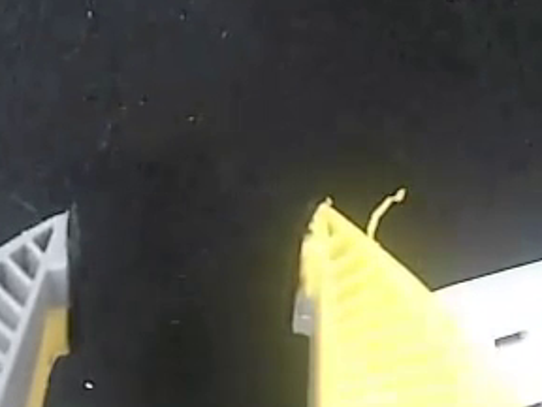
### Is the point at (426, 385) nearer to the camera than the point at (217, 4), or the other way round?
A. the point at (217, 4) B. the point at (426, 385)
B

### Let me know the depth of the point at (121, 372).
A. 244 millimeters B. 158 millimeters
B

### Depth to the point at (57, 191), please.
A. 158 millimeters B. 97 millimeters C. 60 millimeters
A

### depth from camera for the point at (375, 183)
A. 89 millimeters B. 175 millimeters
B

